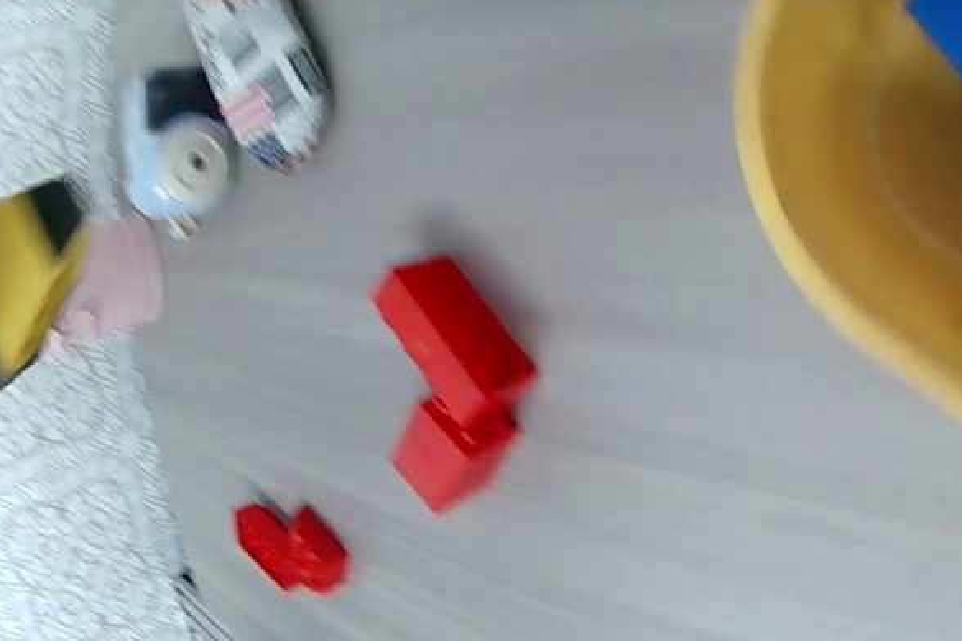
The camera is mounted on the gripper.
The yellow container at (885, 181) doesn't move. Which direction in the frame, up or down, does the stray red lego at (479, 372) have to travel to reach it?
up

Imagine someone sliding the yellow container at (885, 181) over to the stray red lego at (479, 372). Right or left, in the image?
left

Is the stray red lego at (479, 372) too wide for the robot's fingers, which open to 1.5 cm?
yes

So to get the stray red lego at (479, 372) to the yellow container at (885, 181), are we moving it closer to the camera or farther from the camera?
closer

